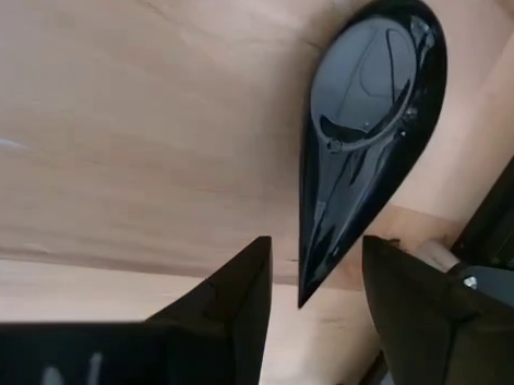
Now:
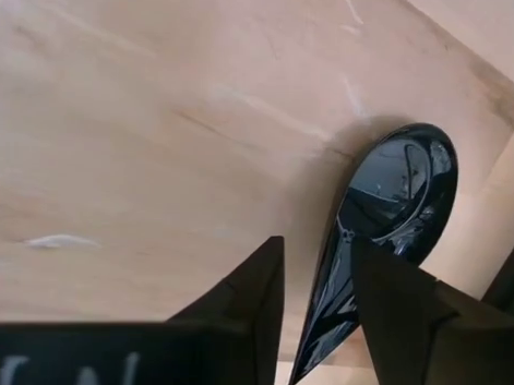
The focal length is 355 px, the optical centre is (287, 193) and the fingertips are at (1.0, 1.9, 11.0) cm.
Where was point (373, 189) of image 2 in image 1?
[347, 85]
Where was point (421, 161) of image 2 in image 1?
[405, 50]
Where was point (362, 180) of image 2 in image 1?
[332, 74]
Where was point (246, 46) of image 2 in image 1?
out of view
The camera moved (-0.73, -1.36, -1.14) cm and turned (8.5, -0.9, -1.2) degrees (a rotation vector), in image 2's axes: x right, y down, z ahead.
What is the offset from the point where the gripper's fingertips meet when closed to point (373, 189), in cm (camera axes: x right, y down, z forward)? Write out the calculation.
Same point in image 1: (347, 85)
Lens distortion: small
Without the rotation = (347, 85) rotated by (-8.5, 0.9, 1.2) degrees = (352, 142)
Disparity in y = 142 - 189 = -47 px
Pixels from centre = 142 - 193 = -51 px
Depth = (focal length * move down - pixels from centre * move ahead) / disparity = (355 * (-1.36) - (-51) * (-1.14)) / (-47) = (-482.8 - 58.14) / (-47) = -540.94 / (-47) = 11.5 cm
Right of the camera = (x - centre x) * depth / focal length = (373 - 287) * 11.5 / 355 = 2.8 cm
Down from the camera = (y - centre y) * depth / focal length = (189 - 193) * 11.5 / 355 = -0.1 cm
Offset = (right, down, depth) - fingertips = (2.8, -0.1, 11.5) - (1.0, 1.9, 11.0) = (1.8, -2.0, 0.5) cm
Between the fingers? maybe
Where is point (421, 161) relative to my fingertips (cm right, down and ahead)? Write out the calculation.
Same point in image 1: (405, 50)
Lens distortion: small
Without the rotation = (405, 50) rotated by (-8.5, 0.9, 1.2) degrees = (408, 110)
Disparity in y = 110 - 161 = -51 px
Pixels from centre = 110 - 193 = -83 px
Depth = (focal length * move down - pixels from centre * move ahead) / disparity = (355 * (-1.36) - (-83) * (-1.14)) / (-51) = (-482.8 - 94.62) / (-51) = -577.42 / (-51) = 11.3 cm
Right of the camera = (x - centre x) * depth / focal length = (421 - 287) * 11.3 / 355 = 4.3 cm
Down from the camera = (y - centre y) * depth / focal length = (161 - 193) * 11.3 / 355 = -1.0 cm
Offset = (right, down, depth) - fingertips = (4.3, -1.0, 11.3) - (1.0, 1.9, 11.0) = (3.3, -2.9, 0.3) cm
Between the fingers? no
